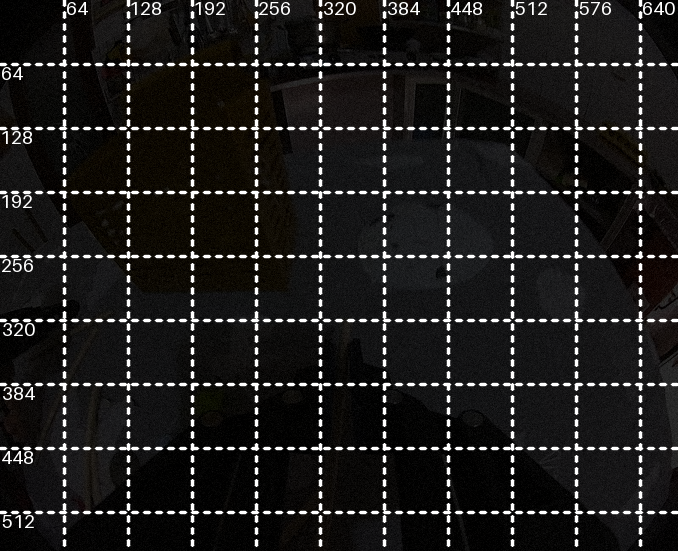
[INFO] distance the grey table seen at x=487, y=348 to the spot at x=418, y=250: 8.9 cm.
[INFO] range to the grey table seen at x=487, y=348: 14.1 cm.
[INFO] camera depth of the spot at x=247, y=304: 17.5 cm.
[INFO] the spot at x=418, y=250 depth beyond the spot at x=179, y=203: 7.2 cm.
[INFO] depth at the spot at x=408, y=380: 13.6 cm.
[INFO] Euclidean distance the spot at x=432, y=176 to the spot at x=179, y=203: 23.8 cm.
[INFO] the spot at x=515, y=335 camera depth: 14.3 cm.
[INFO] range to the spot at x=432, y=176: 25.2 cm.
